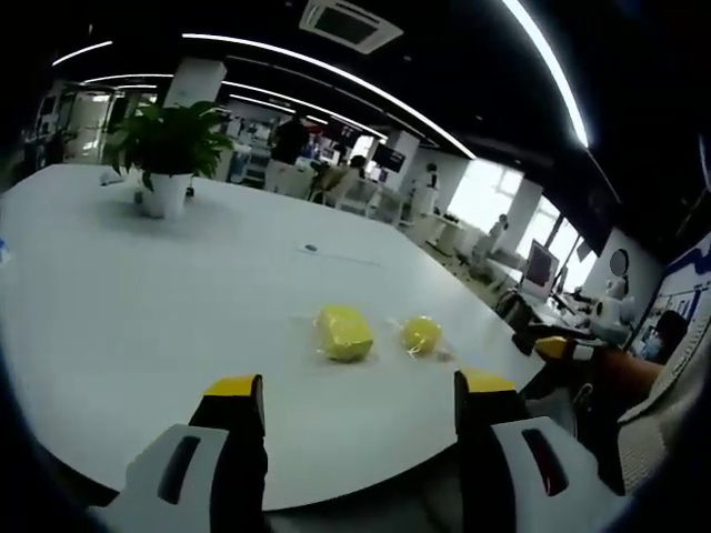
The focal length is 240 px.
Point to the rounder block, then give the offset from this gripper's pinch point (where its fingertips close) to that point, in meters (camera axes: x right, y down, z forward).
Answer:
(421, 333), offset (0.127, 0.084, 0.324)

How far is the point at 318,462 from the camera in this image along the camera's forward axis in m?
0.191

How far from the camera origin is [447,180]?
5.658 m

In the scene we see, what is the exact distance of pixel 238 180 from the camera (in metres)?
2.823

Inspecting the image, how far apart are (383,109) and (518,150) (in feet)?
11.038

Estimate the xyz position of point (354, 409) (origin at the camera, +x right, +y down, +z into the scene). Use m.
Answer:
(-0.006, 0.195, 0.280)

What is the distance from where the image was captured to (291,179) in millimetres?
2953

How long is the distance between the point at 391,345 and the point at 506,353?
1.360 feet

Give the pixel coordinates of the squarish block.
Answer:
(344, 333)

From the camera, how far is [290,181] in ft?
9.699

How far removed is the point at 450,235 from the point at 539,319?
436.3 centimetres

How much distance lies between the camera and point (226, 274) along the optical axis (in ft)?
1.371

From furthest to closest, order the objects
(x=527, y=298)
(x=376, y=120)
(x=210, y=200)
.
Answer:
(x=376, y=120) → (x=527, y=298) → (x=210, y=200)

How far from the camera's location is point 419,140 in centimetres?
626.1

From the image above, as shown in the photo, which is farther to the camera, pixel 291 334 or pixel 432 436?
pixel 291 334

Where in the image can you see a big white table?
[133, 322]

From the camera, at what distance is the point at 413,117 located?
4.749 m

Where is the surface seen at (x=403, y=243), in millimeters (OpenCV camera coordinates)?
(229, -120, 1202)

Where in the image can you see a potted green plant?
(167, 156)

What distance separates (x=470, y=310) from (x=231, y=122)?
579.9cm

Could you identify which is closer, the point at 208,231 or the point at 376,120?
the point at 208,231
